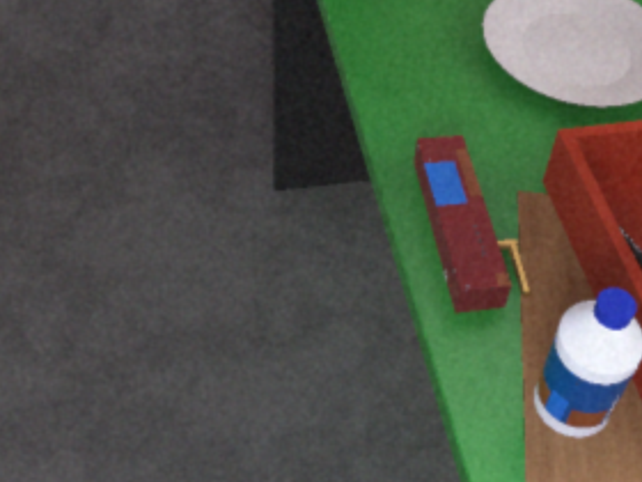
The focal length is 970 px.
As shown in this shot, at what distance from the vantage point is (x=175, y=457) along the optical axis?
151.9 centimetres

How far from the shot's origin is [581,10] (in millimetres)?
1154

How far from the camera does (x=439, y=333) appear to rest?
85.8cm

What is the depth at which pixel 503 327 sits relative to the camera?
865 mm

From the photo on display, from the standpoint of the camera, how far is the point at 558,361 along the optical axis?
29.35 inches

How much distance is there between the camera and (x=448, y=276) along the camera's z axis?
2.902ft

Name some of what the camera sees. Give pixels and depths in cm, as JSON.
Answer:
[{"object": "bottle", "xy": [590, 363], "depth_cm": 71.7}]

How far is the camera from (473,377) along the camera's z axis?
0.83 meters
